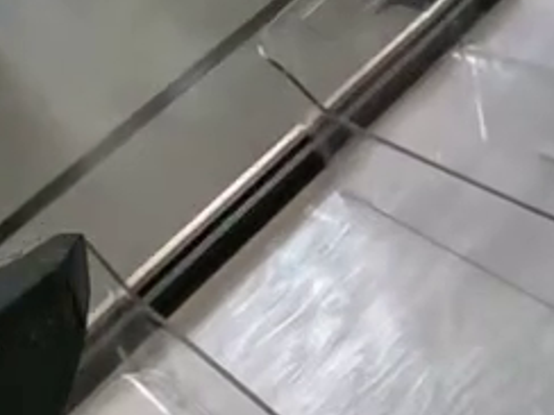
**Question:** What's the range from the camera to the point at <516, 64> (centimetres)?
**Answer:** It's 46.7 cm away.

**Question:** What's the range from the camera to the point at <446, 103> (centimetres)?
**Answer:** It's 46.4 cm away.

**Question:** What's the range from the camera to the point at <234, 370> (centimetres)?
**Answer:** It's 38.7 cm away.

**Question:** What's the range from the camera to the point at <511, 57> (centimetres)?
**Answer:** It's 47.1 cm away.

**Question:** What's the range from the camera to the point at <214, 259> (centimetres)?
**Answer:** It's 43.3 cm away.

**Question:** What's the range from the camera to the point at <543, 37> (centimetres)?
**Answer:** It's 47.5 cm away.

